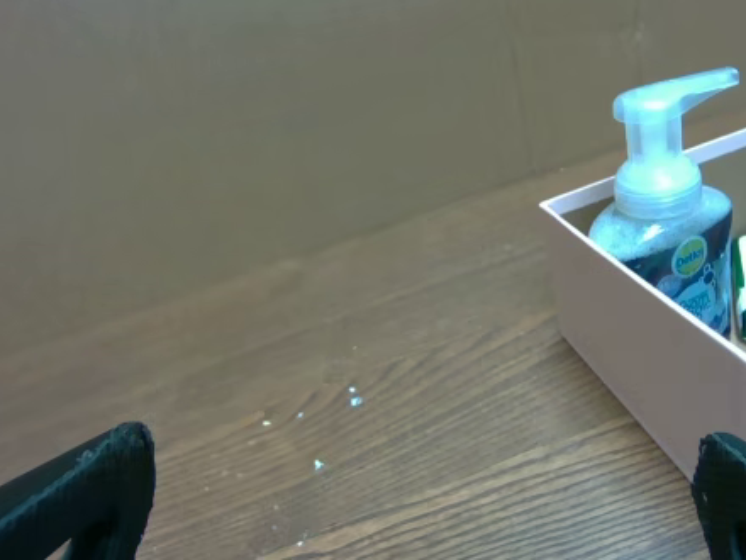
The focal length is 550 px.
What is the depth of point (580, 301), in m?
0.331
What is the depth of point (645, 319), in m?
0.259
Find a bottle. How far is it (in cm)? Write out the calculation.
Position in the image: (662, 228)
Endpoints: (613, 198), (729, 201)
Size in the image = sqrt((729 - 613)^2 + (201 - 198)^2) = 116 px
Actual size ≈ 6.5 cm
Depth = focal length * actual size / size in the image = 550 * 6.5 / 116 = 30.8 cm
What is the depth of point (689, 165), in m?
0.284
